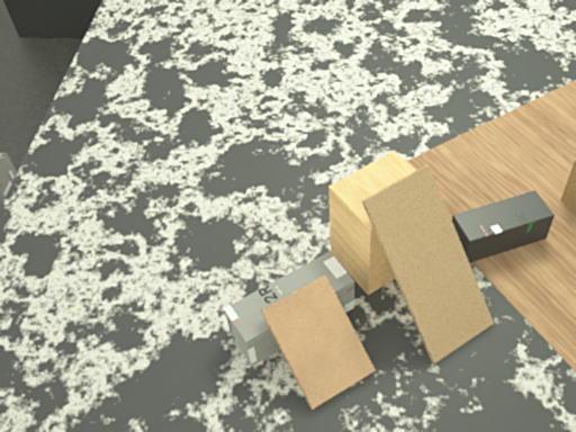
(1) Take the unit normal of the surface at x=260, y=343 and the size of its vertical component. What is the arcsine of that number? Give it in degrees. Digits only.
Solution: 0
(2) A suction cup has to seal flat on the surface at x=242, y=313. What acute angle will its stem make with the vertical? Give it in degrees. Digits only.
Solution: 0
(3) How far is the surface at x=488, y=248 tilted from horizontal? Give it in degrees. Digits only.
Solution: 90
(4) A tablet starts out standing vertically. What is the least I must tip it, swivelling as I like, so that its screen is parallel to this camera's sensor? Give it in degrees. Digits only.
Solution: 50
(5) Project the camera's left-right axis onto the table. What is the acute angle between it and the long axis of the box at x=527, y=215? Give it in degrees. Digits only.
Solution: 18
